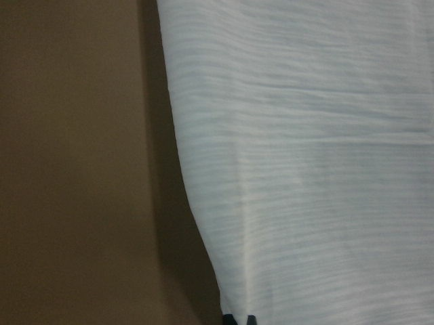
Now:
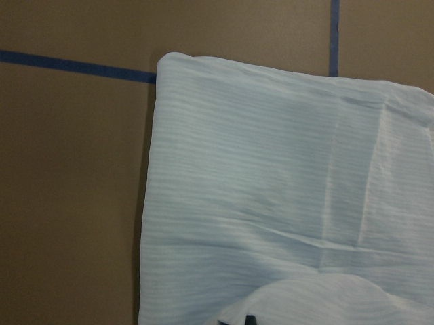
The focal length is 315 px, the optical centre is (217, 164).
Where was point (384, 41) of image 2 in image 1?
out of view
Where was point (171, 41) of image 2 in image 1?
out of view
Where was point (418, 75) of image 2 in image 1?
out of view
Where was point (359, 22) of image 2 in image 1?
out of view
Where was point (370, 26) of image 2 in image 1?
out of view
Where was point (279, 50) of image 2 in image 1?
out of view
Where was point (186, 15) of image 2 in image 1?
out of view
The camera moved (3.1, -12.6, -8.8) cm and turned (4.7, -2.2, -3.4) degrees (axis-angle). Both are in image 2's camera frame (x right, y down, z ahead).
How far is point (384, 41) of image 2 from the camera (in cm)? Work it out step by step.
In image 1: out of view, so can't triangulate
Estimated depth ≈ 32.9 cm
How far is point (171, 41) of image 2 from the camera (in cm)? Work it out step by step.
In image 1: out of view, so can't triangulate
Estimated depth ≈ 28.5 cm
